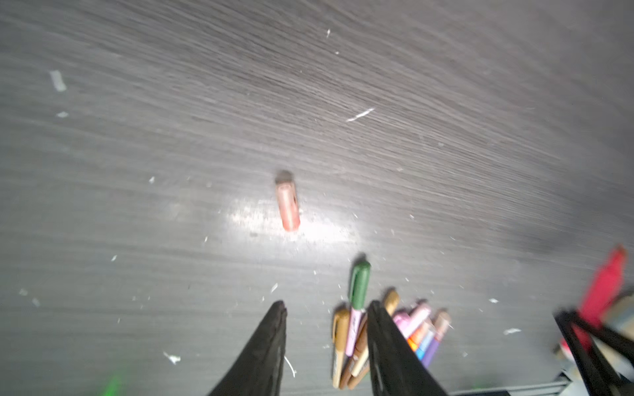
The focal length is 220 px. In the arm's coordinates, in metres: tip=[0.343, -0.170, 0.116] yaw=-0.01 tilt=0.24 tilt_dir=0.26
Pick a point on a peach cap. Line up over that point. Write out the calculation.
Peach cap: at (288, 206)
Spot straight below the gripper: (295, 208)
Gap right in the image: about -0.006 m
Gap up in the image: about 0.003 m
Image right, in the arm's axes = (cos(yaw), sin(yaw)) = (cos(-0.01), sin(-0.01)) = (1.000, -0.010)
Image up, in the arm's axes = (-sin(yaw), cos(yaw)) = (0.010, 1.000)
Move = gap right * image right + gap up * image up = -0.006 * (1.000, -0.010) + 0.003 * (0.010, 1.000) = (-0.006, 0.003) m
Goal = tip + move = (0.343, -0.170) + (-0.006, 0.003) = (0.337, -0.167) m
Length of the move = sqrt((-0.006)^2 + 0.003^2) = 0.007 m
Already lined up (within 0.02 m)? 0.007 < 0.02, so yes
